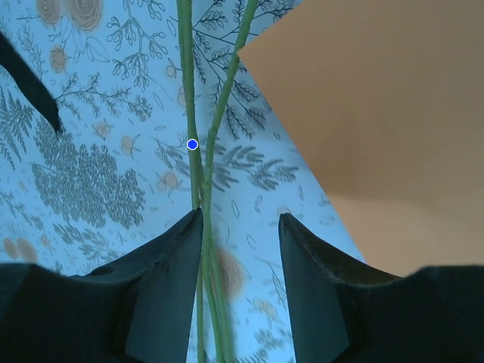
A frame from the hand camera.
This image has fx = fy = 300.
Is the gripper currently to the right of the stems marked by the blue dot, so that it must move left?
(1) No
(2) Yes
2
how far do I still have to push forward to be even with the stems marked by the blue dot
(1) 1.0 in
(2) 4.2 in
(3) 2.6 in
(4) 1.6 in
3
